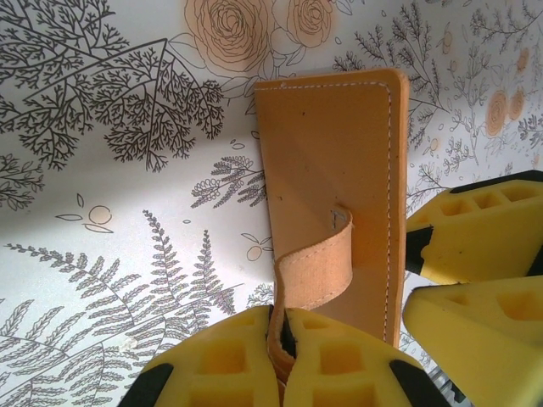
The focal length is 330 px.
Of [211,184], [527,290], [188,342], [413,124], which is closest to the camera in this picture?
[188,342]

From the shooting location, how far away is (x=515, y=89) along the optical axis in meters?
0.296

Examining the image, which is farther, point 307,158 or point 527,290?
point 307,158

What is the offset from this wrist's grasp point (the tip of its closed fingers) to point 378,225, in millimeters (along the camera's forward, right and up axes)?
(6, 30, 28)

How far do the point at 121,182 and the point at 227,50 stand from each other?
0.219ft

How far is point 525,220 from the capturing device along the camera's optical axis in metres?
0.123

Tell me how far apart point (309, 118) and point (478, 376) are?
0.092 meters

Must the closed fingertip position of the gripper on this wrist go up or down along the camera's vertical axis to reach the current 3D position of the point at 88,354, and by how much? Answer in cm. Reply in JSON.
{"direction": "down", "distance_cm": 2.5}

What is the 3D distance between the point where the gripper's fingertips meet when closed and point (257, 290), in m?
0.081

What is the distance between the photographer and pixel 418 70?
0.208 m

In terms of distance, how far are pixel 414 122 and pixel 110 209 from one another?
0.624 ft

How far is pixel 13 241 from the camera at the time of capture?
0.349 feet

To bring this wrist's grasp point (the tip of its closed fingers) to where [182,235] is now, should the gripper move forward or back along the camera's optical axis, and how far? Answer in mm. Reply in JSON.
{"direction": "forward", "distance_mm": 47}

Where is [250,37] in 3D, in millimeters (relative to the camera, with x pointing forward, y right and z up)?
(137, -10, 69)

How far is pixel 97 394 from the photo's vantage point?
13.5cm

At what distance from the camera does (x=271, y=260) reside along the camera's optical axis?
174 mm

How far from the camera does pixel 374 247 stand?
10.4 centimetres

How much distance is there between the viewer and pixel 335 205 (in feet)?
0.375

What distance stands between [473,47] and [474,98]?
3.9cm

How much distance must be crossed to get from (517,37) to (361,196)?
0.283 meters

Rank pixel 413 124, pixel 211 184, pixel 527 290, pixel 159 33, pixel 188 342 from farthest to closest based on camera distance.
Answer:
pixel 413 124, pixel 211 184, pixel 159 33, pixel 527 290, pixel 188 342

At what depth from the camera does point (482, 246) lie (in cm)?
13.0

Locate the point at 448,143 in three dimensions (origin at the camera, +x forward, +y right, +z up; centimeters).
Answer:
(25.0, 13.3, 4.6)

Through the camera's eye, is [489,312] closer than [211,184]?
Yes

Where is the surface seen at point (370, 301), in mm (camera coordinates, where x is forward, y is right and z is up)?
(113, 33, -33)

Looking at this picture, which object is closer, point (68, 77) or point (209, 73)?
point (68, 77)

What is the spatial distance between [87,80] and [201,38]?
4.4 cm
